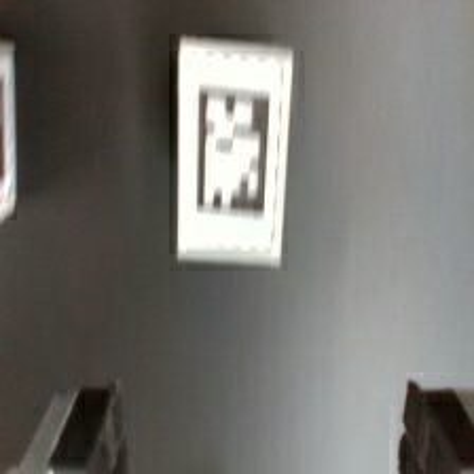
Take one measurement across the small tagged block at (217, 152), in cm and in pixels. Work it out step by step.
Actual size ≈ 3.1 cm
Edge pixels: (178, 152), (286, 152)
Size in the image = 286 − 178 = 108 px
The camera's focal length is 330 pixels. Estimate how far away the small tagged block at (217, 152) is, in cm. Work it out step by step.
Distance = focal length × actual size ÷ size in the image = 330 × 3.1 ÷ 108 = 9.5 cm
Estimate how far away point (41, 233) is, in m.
0.13
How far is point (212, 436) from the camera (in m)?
0.14
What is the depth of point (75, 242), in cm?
12.8
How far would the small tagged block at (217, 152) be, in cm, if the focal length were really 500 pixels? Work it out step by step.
Distance = focal length × actual size ÷ size in the image = 500 × 3.1 ÷ 108 = 14.4 cm
